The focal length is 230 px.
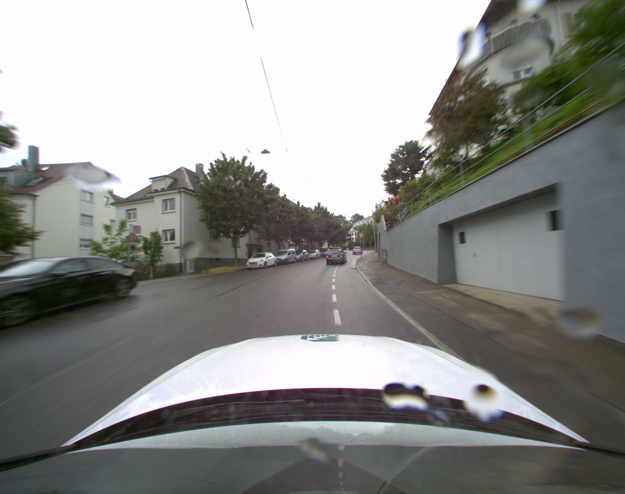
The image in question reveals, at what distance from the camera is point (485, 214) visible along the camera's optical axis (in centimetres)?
691

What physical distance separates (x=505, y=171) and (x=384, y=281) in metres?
5.63

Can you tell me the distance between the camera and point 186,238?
2091 centimetres

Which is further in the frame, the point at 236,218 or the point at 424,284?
the point at 236,218

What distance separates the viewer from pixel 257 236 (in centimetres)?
3293

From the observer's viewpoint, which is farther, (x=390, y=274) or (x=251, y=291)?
(x=390, y=274)

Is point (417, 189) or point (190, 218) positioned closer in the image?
point (417, 189)

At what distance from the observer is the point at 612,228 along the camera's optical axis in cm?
334

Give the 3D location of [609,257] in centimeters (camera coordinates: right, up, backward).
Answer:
(420, -17, -336)

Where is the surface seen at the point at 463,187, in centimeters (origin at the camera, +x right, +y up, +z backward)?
(455, 178, -726)

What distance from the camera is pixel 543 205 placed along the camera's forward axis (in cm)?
500

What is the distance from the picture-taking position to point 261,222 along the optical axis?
25475mm

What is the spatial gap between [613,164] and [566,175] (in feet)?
2.23

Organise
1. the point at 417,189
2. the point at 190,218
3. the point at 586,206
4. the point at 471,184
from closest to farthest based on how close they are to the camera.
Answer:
1. the point at 586,206
2. the point at 471,184
3. the point at 417,189
4. the point at 190,218

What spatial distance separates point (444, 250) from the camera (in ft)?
28.9

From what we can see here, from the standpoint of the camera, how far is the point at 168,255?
2091 centimetres

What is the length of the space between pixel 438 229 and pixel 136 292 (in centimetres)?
1138

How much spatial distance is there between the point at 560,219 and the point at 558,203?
0.30 m

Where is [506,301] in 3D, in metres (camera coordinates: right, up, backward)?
(4.35, -1.26, -5.38)

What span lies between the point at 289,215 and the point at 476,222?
24771 millimetres

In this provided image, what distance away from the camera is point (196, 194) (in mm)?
19549

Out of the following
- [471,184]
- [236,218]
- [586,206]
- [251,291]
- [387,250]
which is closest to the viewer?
[586,206]

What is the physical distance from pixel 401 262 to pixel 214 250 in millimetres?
19008
